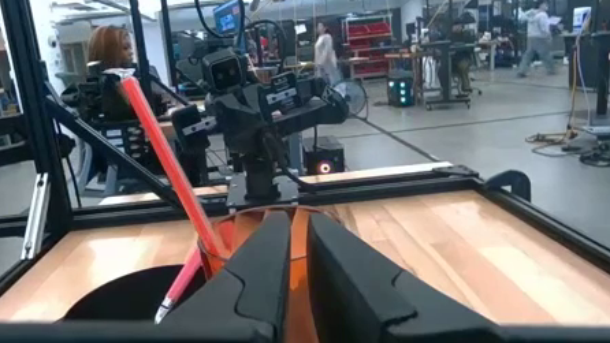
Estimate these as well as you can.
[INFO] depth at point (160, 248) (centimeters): 62.5
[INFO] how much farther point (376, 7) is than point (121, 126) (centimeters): 276.7
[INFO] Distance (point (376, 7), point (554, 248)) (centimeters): 418.2
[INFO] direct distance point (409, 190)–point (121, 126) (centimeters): 123.2
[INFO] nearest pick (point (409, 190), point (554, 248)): point (554, 248)
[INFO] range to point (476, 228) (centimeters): 63.1
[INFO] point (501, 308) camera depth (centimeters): 45.3
